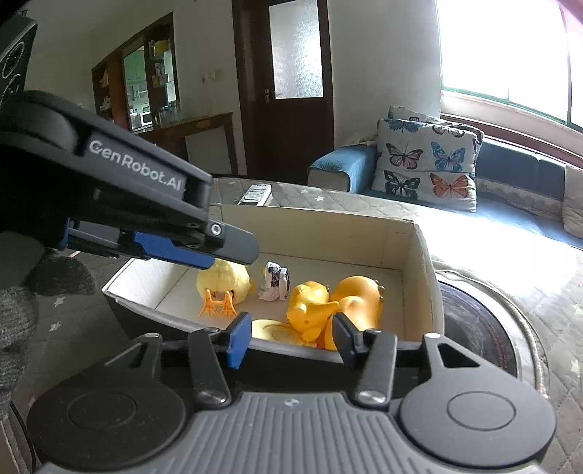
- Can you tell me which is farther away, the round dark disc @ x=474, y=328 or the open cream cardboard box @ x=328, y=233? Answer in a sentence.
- Ranking the round dark disc @ x=474, y=328 and the open cream cardboard box @ x=328, y=233 by depth, the farther comes out as the open cream cardboard box.
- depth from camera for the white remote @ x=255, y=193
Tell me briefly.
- The depth at the white remote @ x=255, y=193 is 53.0 cm.
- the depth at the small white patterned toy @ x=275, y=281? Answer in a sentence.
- The depth of the small white patterned toy @ x=275, y=281 is 26.6 cm.
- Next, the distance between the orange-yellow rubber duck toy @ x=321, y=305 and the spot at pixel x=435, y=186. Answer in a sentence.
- The orange-yellow rubber duck toy @ x=321, y=305 and the spot at pixel x=435, y=186 sit about 135.7 cm from each other.
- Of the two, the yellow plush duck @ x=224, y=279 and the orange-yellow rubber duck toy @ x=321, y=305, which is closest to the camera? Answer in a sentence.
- Comparing the yellow plush duck @ x=224, y=279 and the orange-yellow rubber duck toy @ x=321, y=305, the smaller distance from the camera belongs to the orange-yellow rubber duck toy.
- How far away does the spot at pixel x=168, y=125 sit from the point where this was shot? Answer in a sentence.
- The spot at pixel x=168, y=125 is at a depth of 182.8 cm.
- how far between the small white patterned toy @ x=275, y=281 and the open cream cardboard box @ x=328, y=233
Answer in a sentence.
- The direct distance between the small white patterned toy @ x=275, y=281 and the open cream cardboard box @ x=328, y=233 works out to 9.2 cm.
